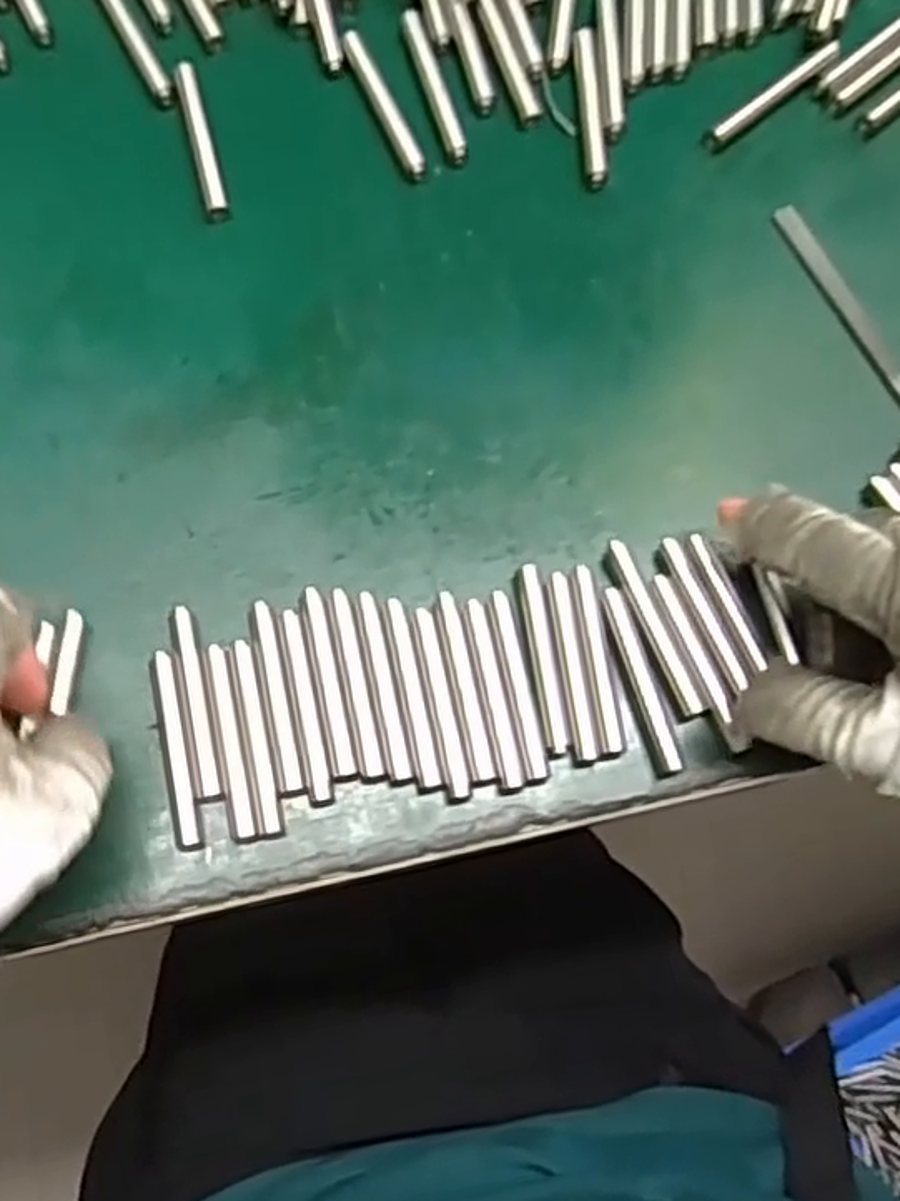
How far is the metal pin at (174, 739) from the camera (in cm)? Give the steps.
Opposite edges: (160, 650), (190, 851)
True span: about 6.0 cm
Span in the image = sqrt((190 - 160)^2 + (851 - 650)^2) = 203 px
Focal length: about 1040 px
Distance from the camera = focal length * true span / span in the image = 1040 * 6.0 / 203 = 30.7 cm
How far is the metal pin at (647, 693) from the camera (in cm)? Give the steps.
Opposite edges: (612, 588), (672, 777)
True span: about 5.9 cm
Span in the image = sqrt((672 - 612)^2 + (777 - 588)^2) = 198 px
Distance from the camera = focal length * true span / span in the image = 1040 * 5.9 / 198 = 31.0 cm
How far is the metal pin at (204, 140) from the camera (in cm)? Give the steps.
Opposite edges: (180, 61), (220, 221)
True span: about 5.5 cm
Span in the image = sqrt((220 - 180)^2 + (221 - 61)^2) = 165 px
Distance from the camera = focal length * true span / span in the image = 1040 * 5.5 / 165 = 34.7 cm
